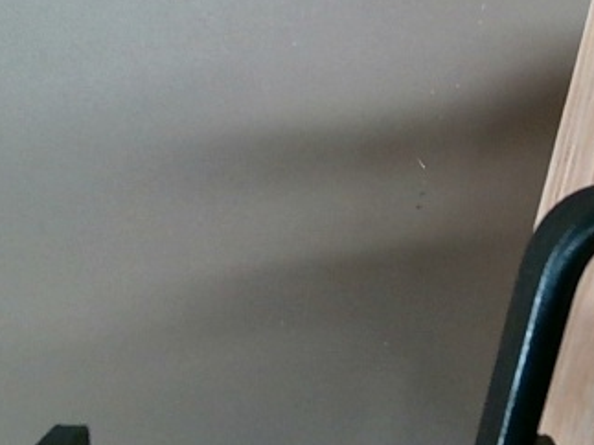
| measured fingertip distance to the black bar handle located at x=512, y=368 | 0.057 metres |
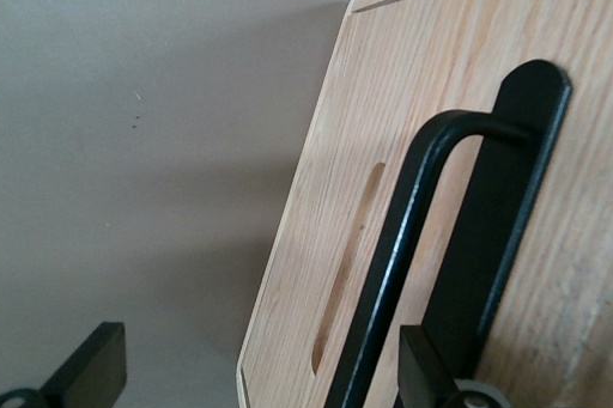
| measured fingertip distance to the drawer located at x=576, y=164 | 0.110 metres |
